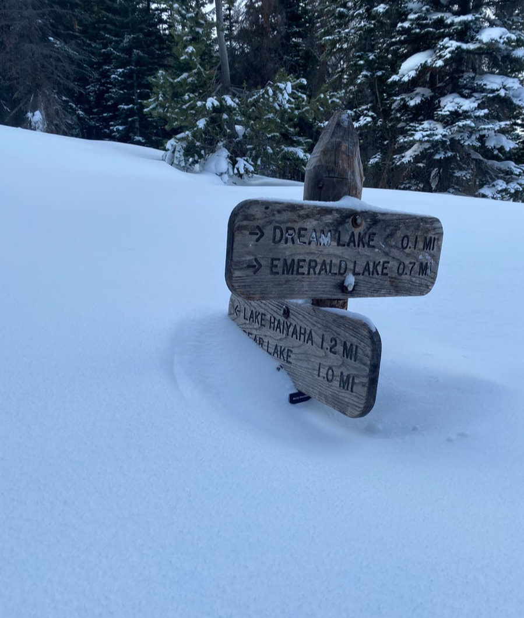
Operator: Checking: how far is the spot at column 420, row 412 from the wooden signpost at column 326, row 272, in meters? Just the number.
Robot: 0.51
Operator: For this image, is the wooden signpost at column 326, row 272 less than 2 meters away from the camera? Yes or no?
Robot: yes
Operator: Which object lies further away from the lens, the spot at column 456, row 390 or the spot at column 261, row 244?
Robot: spot at column 456, row 390
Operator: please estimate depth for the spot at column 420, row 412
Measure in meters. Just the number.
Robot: 1.75
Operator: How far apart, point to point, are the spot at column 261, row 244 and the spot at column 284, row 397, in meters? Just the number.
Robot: 0.52
